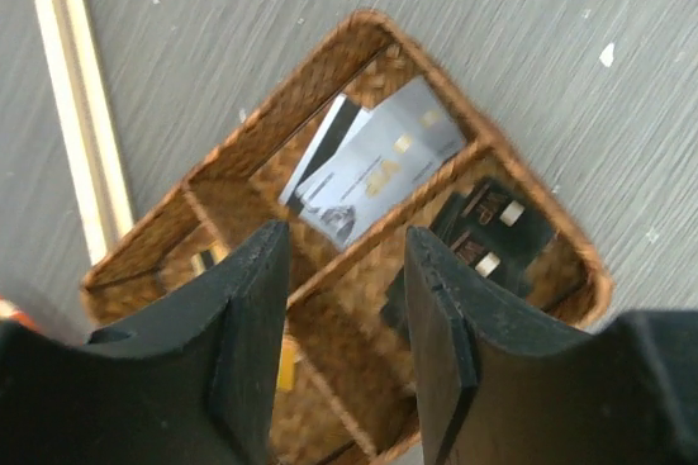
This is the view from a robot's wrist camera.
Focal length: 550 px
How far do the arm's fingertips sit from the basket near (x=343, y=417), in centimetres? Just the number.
17.6
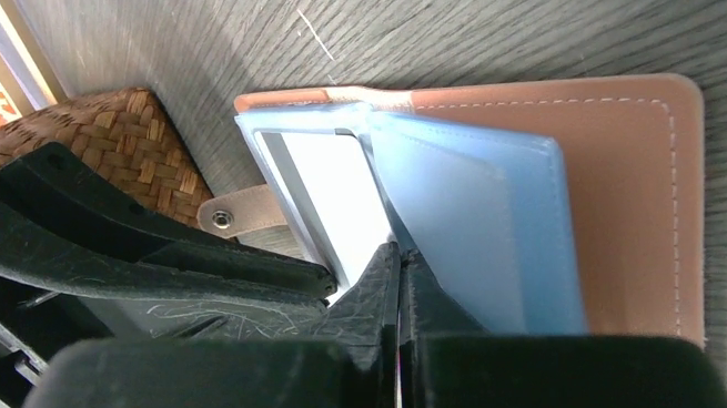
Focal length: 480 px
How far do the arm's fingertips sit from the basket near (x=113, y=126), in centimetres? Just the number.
19.5
